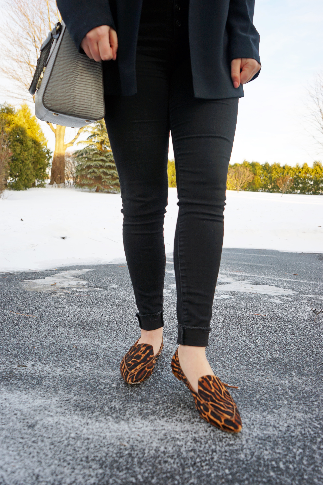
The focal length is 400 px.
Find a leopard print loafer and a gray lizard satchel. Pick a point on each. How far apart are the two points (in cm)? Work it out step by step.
Leopard print loafer: pixel (212, 400), depth ≈ 88.2 cm
Gray lizard satchel: pixel (67, 82), depth ≈ 102.1 cm
Difference across the image ≈ 83.5 cm
Depth difference = 102.1 - 88.2 = 13.9 cm
Straight-line distance = √(difference across the image² + depth difference²) = √(83.5² + 13.9²) = 84.6 cm
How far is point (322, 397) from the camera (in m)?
0.959
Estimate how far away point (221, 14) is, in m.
0.994
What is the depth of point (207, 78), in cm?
99.8
